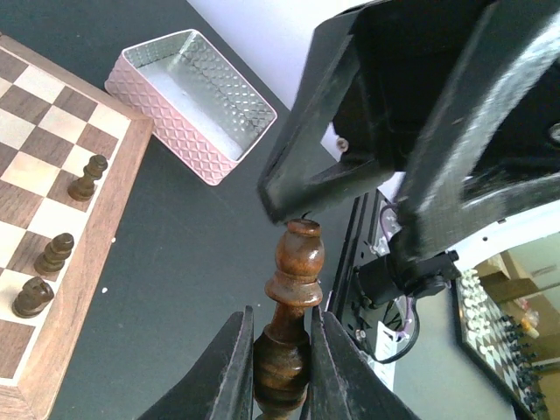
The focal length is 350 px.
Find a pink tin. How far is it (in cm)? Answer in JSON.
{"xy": [166, 140], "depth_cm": 39.7}
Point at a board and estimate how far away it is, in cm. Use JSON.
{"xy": [72, 297], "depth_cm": 23.5}
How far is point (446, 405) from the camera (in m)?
0.528
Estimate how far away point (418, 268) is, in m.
0.427
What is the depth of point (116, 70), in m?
0.364
